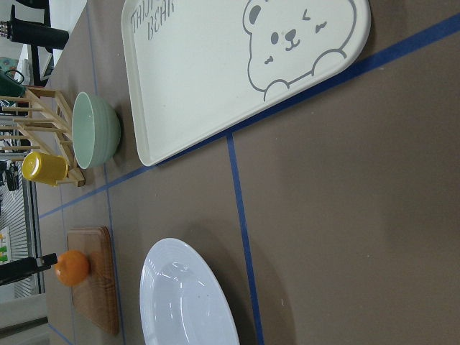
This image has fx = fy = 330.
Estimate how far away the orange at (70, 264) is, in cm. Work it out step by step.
True size ≈ 7.4 cm
Endpoints: (64, 252), (79, 282)
Size in pixels = √((79 - 64)² + (282 - 252)²) = 34 px
Depth = focal length × true size / size in pixels = 330 × 7.4 / 34 = 71.8 cm
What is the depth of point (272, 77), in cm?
30.0
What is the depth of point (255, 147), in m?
0.327
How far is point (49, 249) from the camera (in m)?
1.147
